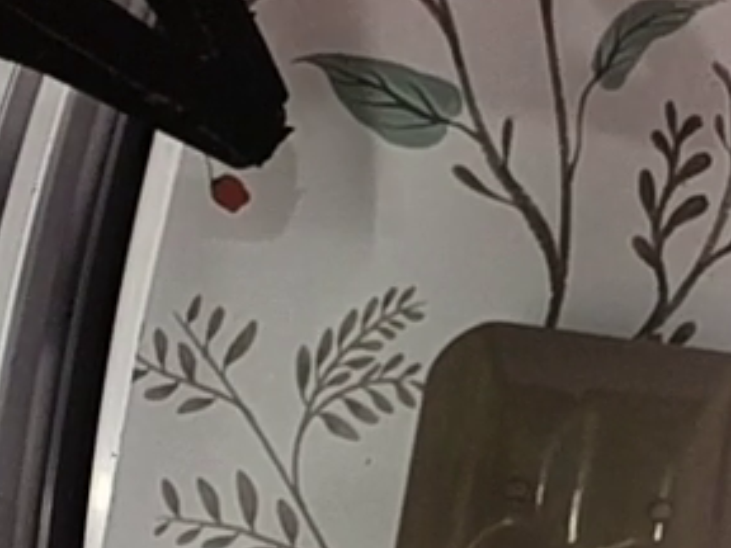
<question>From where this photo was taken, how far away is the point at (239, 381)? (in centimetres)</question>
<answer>About 13.9 cm.</answer>
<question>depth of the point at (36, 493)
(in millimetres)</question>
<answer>About 150 mm.</answer>
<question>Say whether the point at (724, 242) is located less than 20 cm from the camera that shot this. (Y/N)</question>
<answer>Y.</answer>
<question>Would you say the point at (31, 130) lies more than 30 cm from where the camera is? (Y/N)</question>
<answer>N.</answer>
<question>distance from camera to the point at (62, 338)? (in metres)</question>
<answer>About 0.160 m.</answer>
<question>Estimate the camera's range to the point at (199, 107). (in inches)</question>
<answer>About 4.6 in.</answer>
